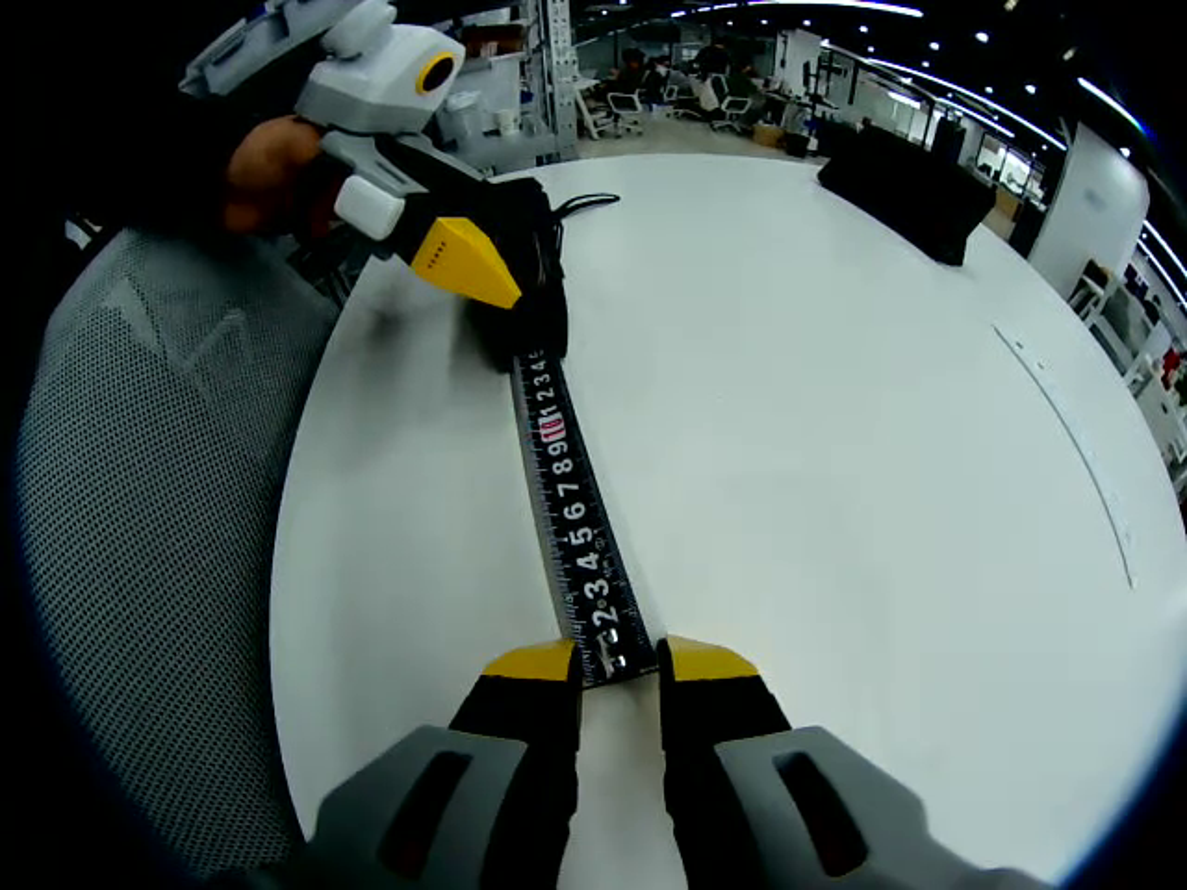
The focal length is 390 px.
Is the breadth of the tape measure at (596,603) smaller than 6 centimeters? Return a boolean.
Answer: True
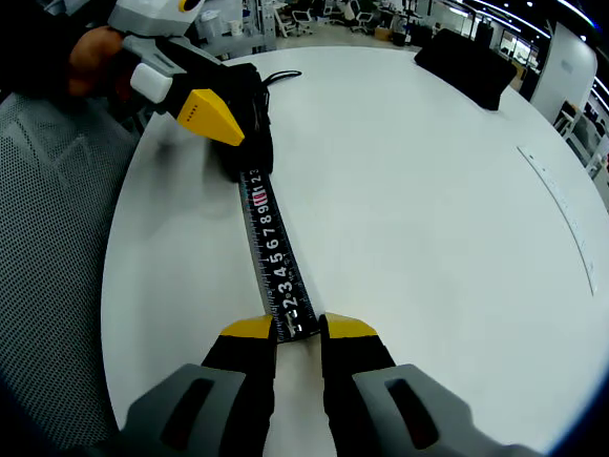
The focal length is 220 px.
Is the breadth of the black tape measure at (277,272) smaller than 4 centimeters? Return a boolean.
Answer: True
